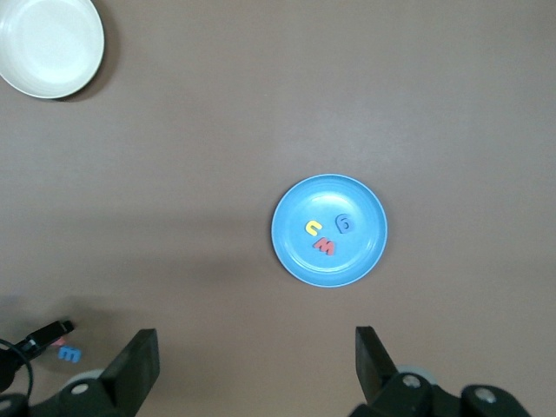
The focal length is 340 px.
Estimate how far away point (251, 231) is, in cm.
60.4
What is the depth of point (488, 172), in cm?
58.0
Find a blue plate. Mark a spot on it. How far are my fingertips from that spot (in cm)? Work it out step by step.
Where the fingertips would meet: pixel (257, 332), depth ~ 16.4 cm
Blue plate: pixel (328, 221), depth ~ 59.2 cm
Forward = object depth - fingertip depth = 59.2 - 16.4 = 42.8 cm
Right of the fingertips ~ 9.7 cm
Down from the fingertips ~ -3.9 cm
Distance = sqrt(forward**2 + right**2 + down**2) = sqrt(42.8**2 + 9.7**2 + (-3.9)**2) = 44.1 cm
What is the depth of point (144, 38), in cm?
57.4
